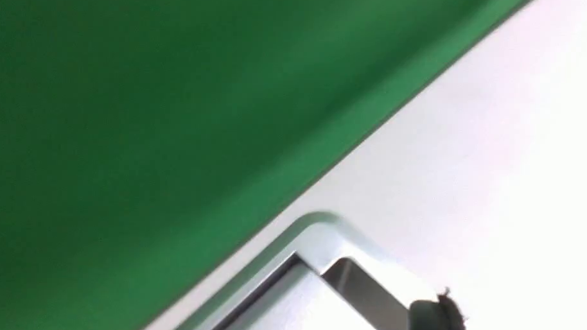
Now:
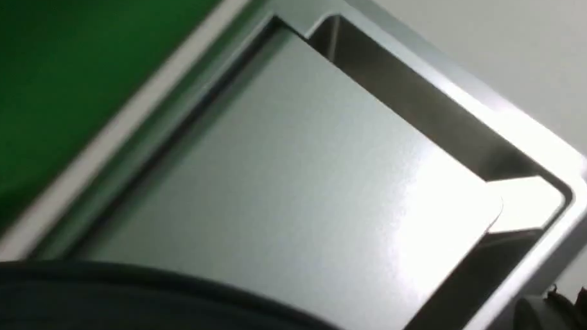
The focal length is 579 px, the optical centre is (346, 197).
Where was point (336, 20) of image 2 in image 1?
[347, 261]
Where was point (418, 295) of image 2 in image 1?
out of view
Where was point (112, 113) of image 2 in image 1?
[139, 327]
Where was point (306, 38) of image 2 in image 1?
[321, 274]
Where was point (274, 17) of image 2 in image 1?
[294, 254]
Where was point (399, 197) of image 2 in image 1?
out of view
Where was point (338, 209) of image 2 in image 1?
out of view
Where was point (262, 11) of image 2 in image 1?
[285, 248]
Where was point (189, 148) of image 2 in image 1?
out of view
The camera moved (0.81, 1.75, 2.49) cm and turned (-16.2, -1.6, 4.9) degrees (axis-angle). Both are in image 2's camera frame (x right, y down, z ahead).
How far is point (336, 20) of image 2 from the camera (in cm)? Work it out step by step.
In image 1: (347, 261)
Lens distortion: small
With the camera's turn undone = (347, 261) rotated by (16.2, 1.6, -4.9) degrees = (362, 95)
Parallax in y = 95 − 20 = 75 px
Pixels from centre = 95 − 197 = -102 px
Depth = (focal length × move down − pixels from centre × move ahead) ÷ parallax = (579 × 1.75 − (-102) × 2.49) ÷ 75 = (1013.25 − (-253.98)) ÷ 75 = 1267.23 ÷ 75 = 16.9 cm
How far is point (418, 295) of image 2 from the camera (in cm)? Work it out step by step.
In image 1: out of view, so can't triangulate
Depth by eye ≈ 14.9 cm
